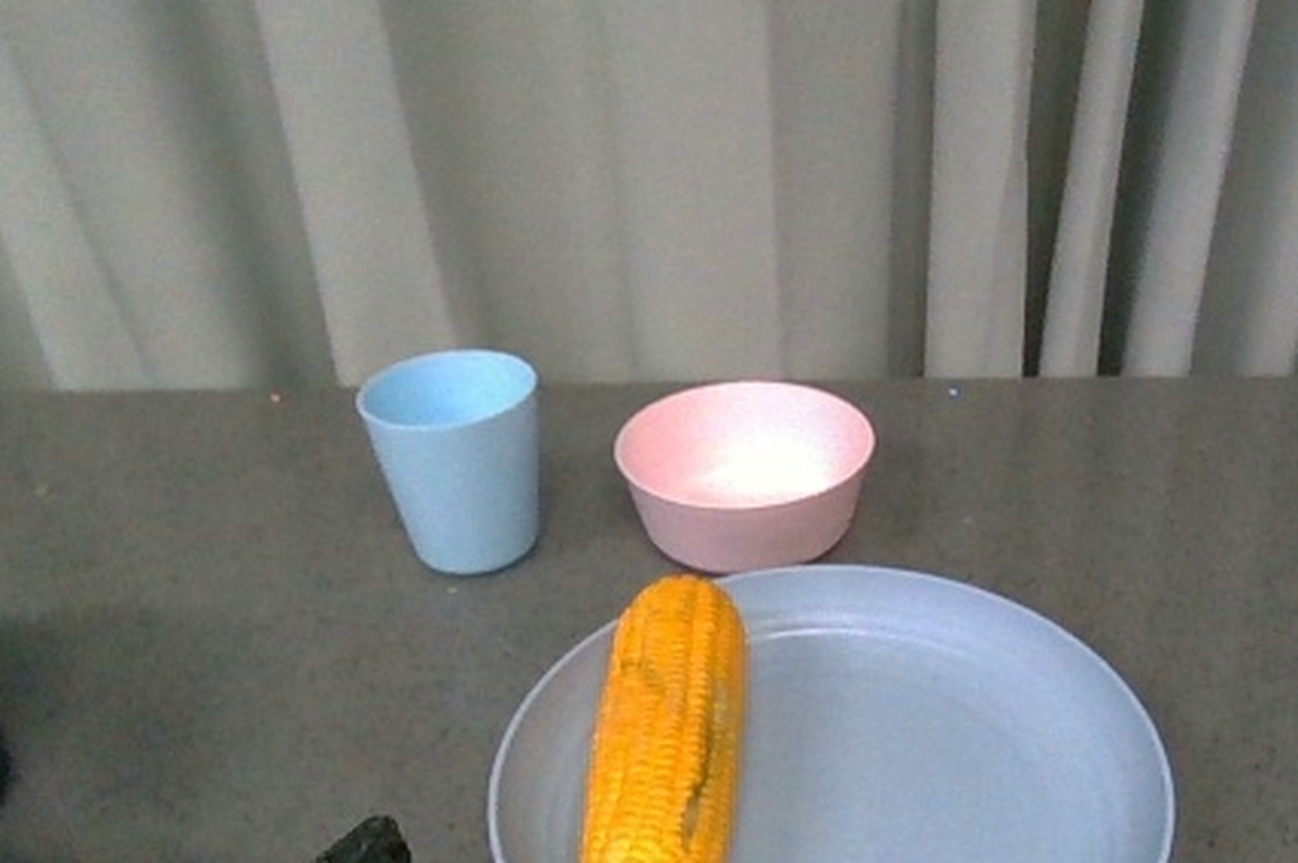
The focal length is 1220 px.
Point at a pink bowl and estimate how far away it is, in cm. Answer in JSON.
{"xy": [740, 469], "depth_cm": 60.3}
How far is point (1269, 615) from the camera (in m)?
0.517
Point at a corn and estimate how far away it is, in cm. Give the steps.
Position in the image: (661, 800)
Opposite edges: (591, 768), (736, 782)
Size in the image = sqrt((736 - 591)^2 + (782 - 768)^2) = 146 px
Real size: about 4.6 cm
Depth = focal length * real size / size in the image = 1220 * 4.6 / 146 = 38.4 cm
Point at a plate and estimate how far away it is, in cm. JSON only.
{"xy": [959, 809], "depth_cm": 41.5}
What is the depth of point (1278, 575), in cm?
54.1
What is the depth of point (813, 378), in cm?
72.8
